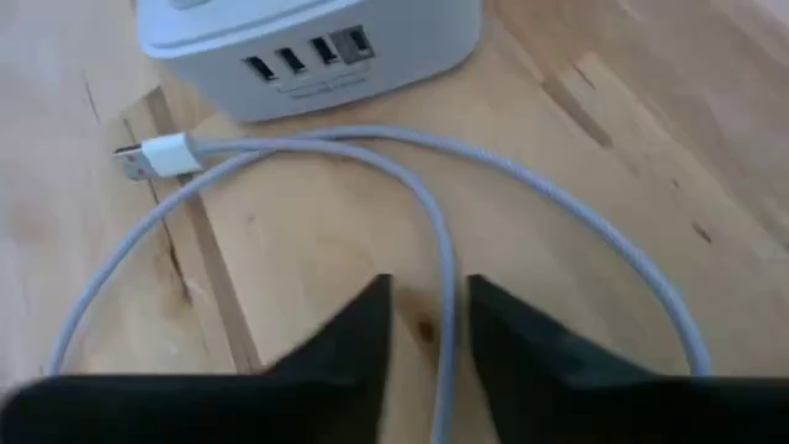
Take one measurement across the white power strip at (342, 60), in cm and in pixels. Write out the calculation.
Actual size ≈ 8.3 cm
Edges: (160, 60), (462, 60)
Apparent size = 462 - 160 = 302 px
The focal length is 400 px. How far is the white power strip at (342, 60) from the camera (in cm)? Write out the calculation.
Distance from the camera = focal length · actual size / apparent size = 400 · 8.3 / 302 = 11.0 cm
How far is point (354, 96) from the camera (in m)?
0.127
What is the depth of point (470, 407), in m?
0.103
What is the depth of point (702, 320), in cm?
9.3
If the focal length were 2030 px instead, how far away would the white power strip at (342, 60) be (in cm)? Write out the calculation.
Distance from the camera = focal length · actual size / apparent size = 2030 · 8.3 / 302 = 55.8 cm
